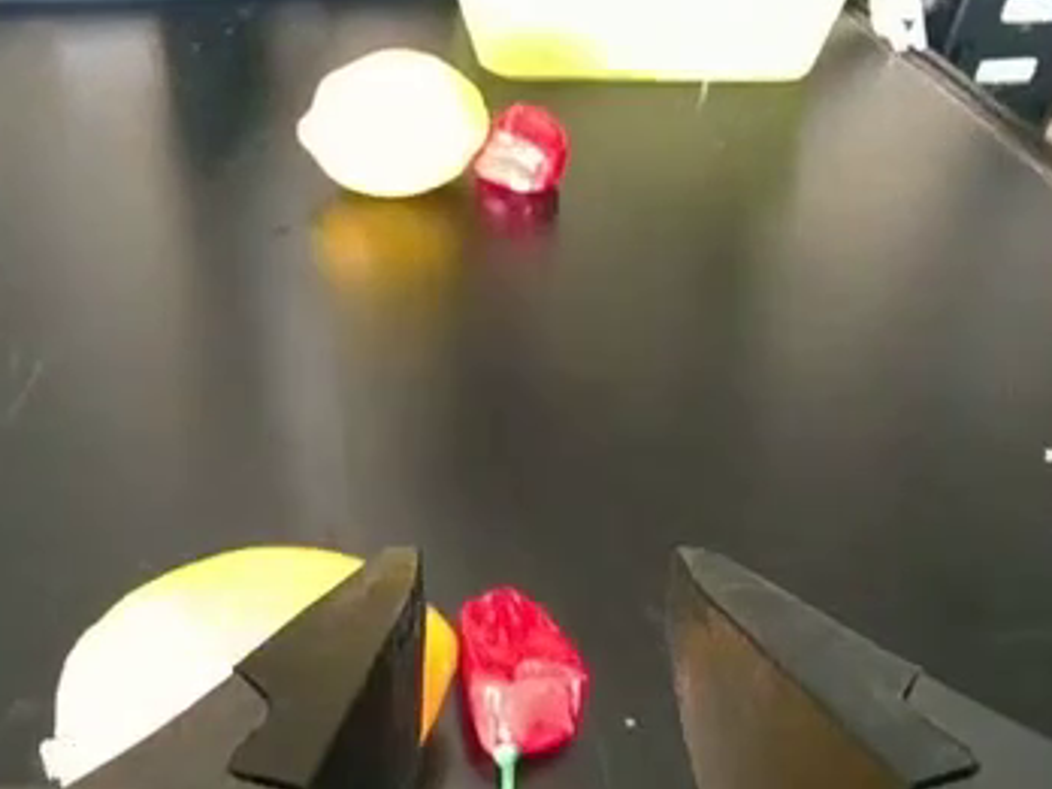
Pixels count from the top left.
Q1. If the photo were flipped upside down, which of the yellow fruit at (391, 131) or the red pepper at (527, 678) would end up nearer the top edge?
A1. the red pepper

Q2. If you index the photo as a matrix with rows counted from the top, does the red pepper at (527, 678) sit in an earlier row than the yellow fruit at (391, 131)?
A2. no

